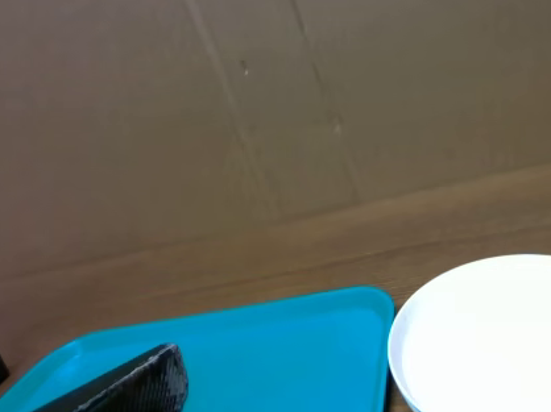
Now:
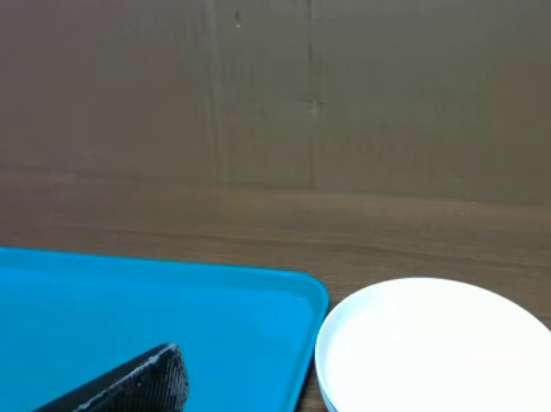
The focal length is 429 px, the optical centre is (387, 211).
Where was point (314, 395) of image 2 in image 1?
[399, 401]
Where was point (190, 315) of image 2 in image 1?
[271, 351]
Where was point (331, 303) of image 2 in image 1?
[396, 308]
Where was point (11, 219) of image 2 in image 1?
[107, 303]
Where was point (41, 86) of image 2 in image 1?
[102, 181]
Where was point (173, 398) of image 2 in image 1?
on the gripper
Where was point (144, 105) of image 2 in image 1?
[188, 171]
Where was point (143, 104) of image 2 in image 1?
[187, 170]
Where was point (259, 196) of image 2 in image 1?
[310, 224]
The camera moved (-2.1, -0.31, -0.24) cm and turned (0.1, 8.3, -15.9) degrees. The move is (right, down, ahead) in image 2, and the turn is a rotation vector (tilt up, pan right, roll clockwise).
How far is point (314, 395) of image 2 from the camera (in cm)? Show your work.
Match in image 1: (399, 401)
Lens distortion: small
With the camera's turn undone = (399, 401) rotated by (-0.1, -8.3, 15.9) degrees = (284, 392)
Parallax in x = 284 - 314 = -30 px
Pixels from centre = 284 - 387 = -103 px
Depth = (focal length * move right - pixels from centre * move ahead) / parallax = (429 * (-2.1) - (-103) * (-0.24)) / (-30) = (-900.9 - 24.72) / (-30) = -925.62 / (-30) = 30.9 cm
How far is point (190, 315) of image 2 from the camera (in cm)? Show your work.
Match in image 1: (271, 351)
Lens distortion: small
With the camera's turn undone = (271, 351) rotated by (-0.1, -8.3, 15.9) degrees = (165, 312)
Parallax in x = 165 - 190 = -25 px
Pixels from centre = 165 - 387 = -222 px
Depth = (focal length * move right - pixels from centre * move ahead) / parallax = (429 * (-2.1) - (-222) * (-0.24)) / (-25) = (-900.9 - 53.28) / (-25) = -954.18 / (-25) = 38.2 cm
